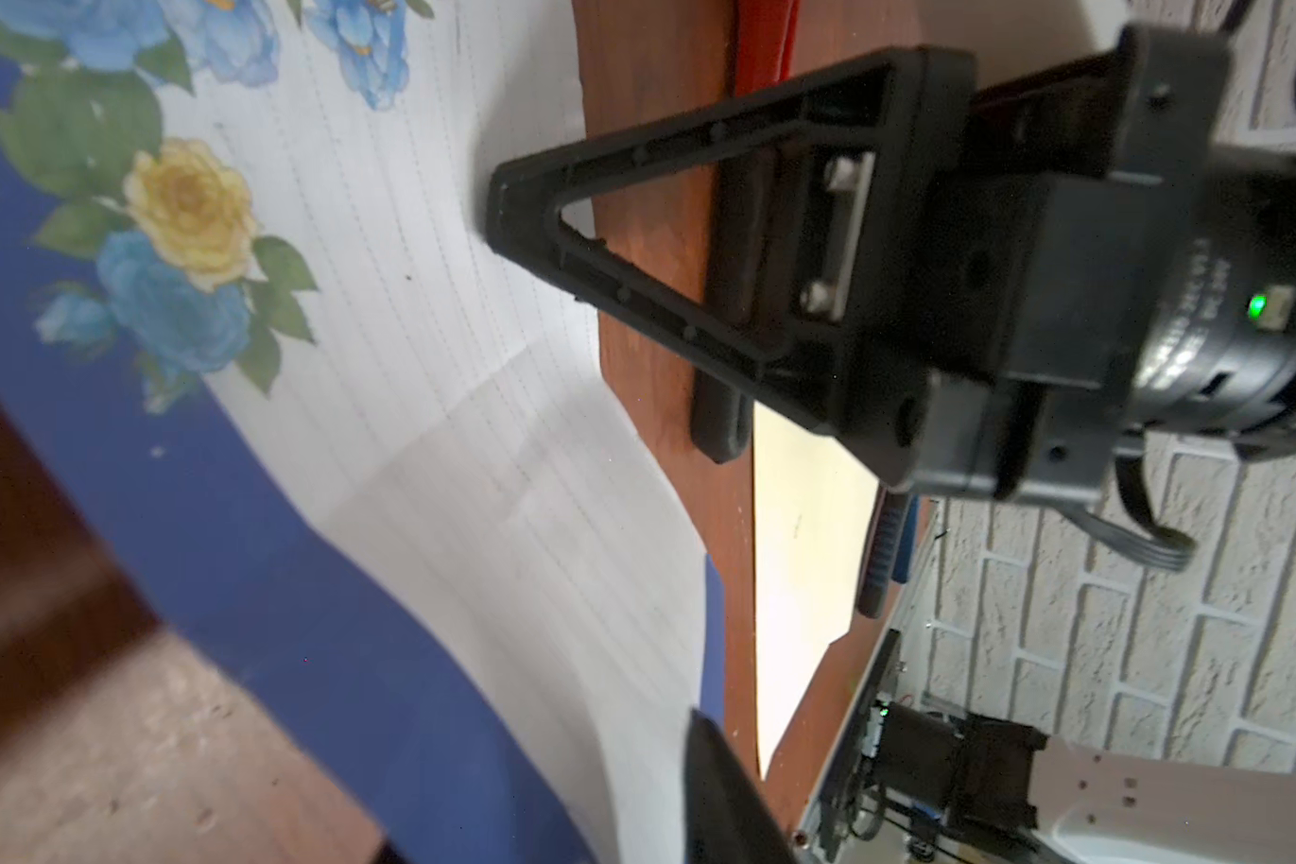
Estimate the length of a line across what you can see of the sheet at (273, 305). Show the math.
Actual size ≈ 12.5 cm
Opposite edges: (44, 460), (580, 101)
Apparent size = √((580 − 44)² + (460 − 101)²) = 645 px
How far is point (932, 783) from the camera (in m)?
0.480
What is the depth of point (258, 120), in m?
0.099
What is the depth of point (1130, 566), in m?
0.660
